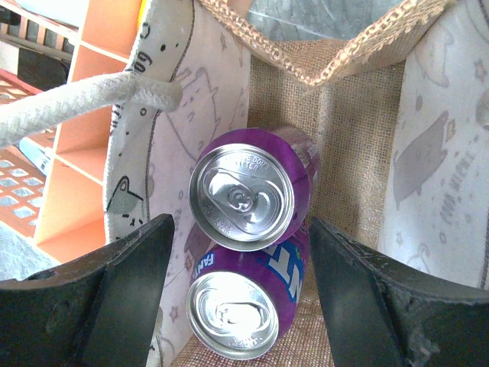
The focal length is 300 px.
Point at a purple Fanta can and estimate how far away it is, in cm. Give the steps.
Location: (243, 293)
Endpoints: (193, 274), (298, 298)
Span in pixels = √((298 − 193)² + (298 − 274)²) = 108 px
Real span ≈ 6.1 cm
Distance from the camera = focal length × real span / span in pixels = 300 × 6.1 / 108 = 16.9 cm
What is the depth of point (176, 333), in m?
0.168
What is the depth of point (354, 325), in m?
0.085
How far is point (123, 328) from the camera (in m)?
0.096
